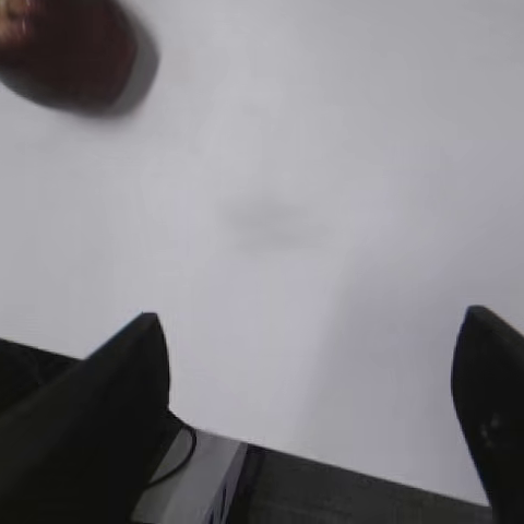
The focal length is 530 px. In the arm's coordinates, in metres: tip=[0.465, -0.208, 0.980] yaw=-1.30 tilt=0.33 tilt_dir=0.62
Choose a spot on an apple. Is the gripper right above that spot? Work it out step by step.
Apple: at (61, 49)
Where the gripper would land: (347, 246)
Error right in the picture ≈ -0.130 m
Error up in the picture ≈ 0.098 m
Picture right, in the arm's axes = (cos(yaw), sin(yaw)) = (cos(-1.30), sin(-1.30)) = (0.267, -0.964)
Picture up, in the arm's axes = (-sin(yaw), cos(yaw)) = (0.964, 0.267)
Move = error right · picture right + error up · picture up = -0.130 · (0.267, -0.964) + 0.098 · (0.964, 0.267) = (0.060, 0.151) m
Goal = tip + move = (0.465, -0.208) + (0.060, 0.151) = (0.525, -0.057) m
Length of the move = √(0.060² + 0.151²) = 0.162 m
Lined up (within 0.02 m)? 0.162 ≥ 0.02, so no
